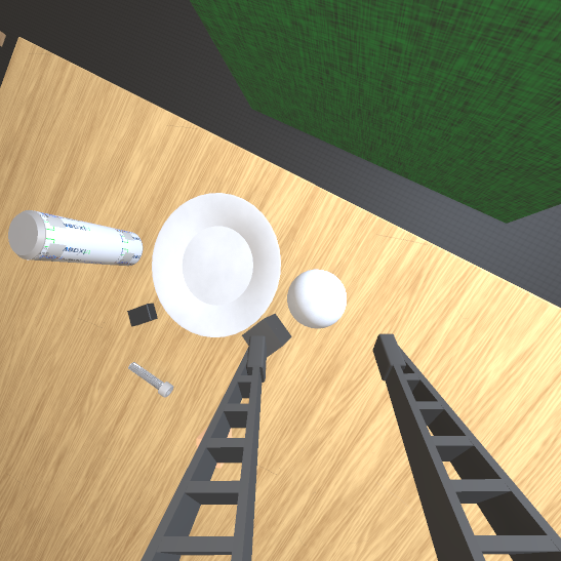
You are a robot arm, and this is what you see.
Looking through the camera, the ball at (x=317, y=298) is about 247 millimetres away.
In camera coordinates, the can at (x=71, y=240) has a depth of 284 millimetres.
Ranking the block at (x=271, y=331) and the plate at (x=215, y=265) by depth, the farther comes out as the plate.
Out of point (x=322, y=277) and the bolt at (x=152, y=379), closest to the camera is point (x=322, y=277).
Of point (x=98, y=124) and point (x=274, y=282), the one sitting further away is point (x=98, y=124).
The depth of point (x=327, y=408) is 310 millimetres.
